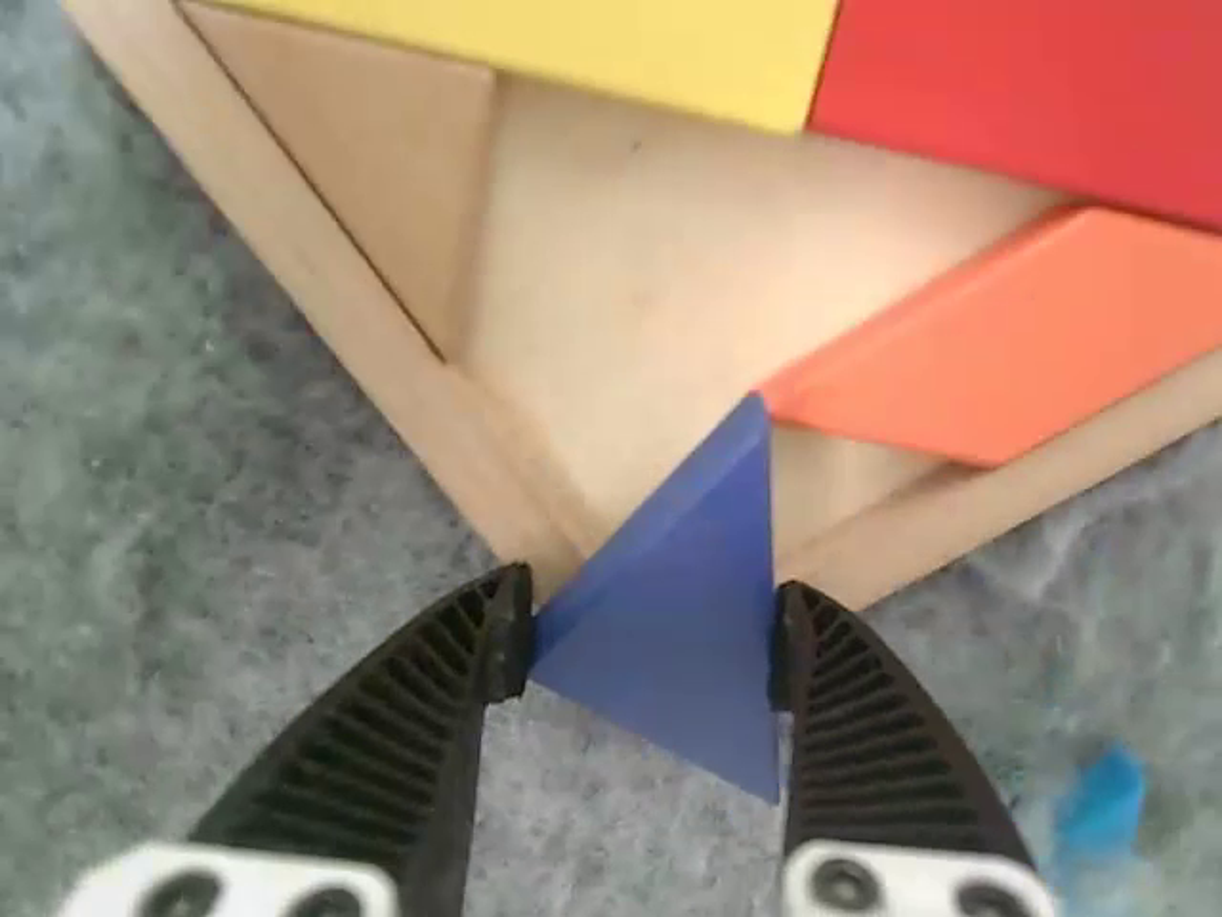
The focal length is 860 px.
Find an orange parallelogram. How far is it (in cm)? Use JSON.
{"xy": [993, 362], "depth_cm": 11.0}
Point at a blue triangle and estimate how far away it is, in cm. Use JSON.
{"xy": [688, 574], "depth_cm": 10.9}
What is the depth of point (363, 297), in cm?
10.6
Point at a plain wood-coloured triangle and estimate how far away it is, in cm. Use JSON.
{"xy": [363, 134], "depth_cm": 9.9}
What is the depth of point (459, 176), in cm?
10.1
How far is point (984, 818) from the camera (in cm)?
8.2
